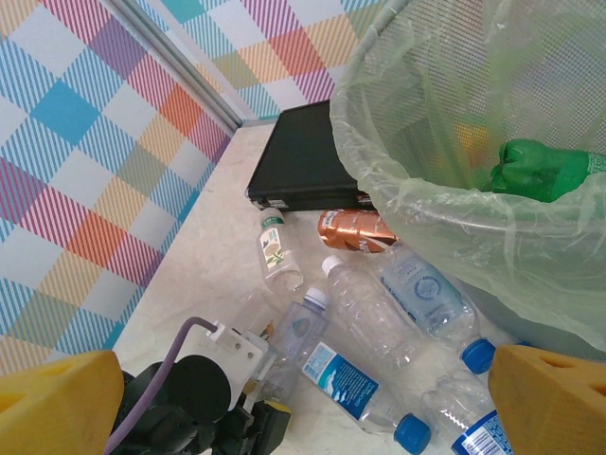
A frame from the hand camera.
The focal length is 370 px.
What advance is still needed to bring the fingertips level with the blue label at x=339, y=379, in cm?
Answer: 21.5
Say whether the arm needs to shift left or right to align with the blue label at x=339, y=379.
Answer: right
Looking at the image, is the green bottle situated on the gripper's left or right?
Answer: right
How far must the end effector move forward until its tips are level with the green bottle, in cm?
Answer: 28.3
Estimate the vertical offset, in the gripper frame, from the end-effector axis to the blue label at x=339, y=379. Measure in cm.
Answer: 24.5 down
